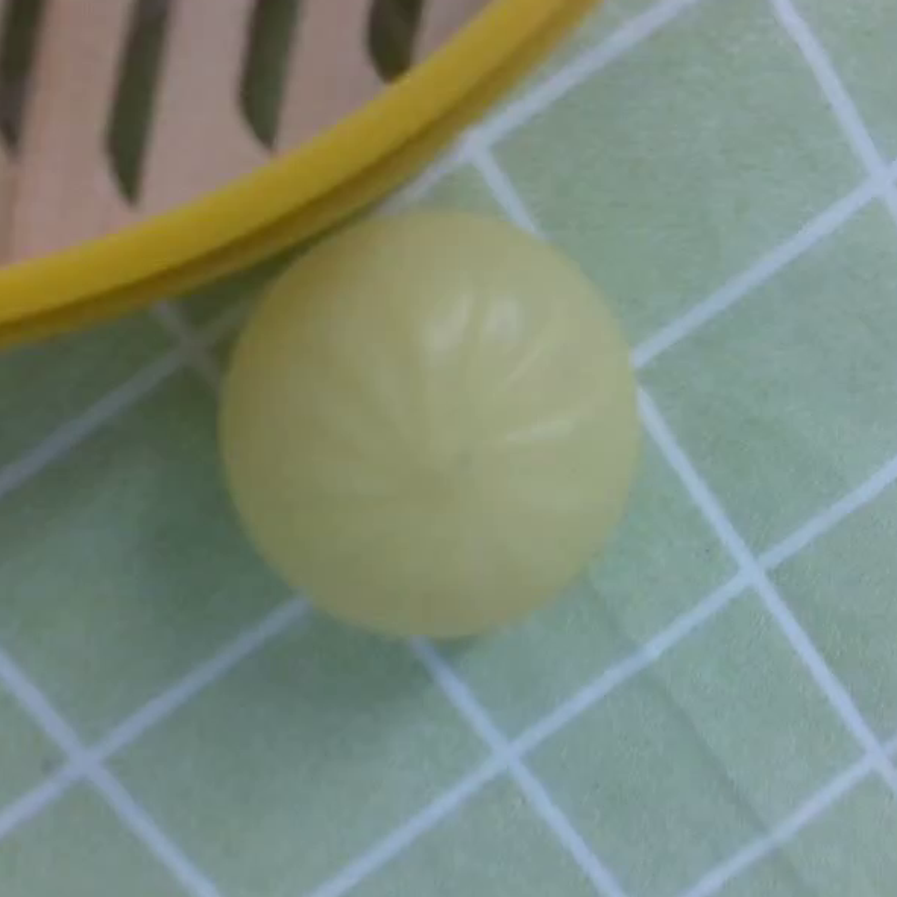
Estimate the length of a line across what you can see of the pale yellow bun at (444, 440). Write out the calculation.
Real size ~ 5.3 cm
Edges: (295, 262), (566, 586)
Size in pixels = sqrt((566 - 295)**2 + (586 - 262)**2) = 422 px
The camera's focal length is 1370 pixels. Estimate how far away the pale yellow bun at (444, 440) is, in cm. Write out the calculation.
Distance = focal length * real size / size in pixels = 1370 * 5.3 / 422 = 17.2 cm
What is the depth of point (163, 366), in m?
0.193
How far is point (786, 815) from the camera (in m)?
0.225
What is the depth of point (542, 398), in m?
0.168
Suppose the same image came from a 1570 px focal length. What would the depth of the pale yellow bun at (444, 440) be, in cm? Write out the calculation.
Distance = focal length * real size / size in pixels = 1570 * 5.3 / 422 = 19.7 cm
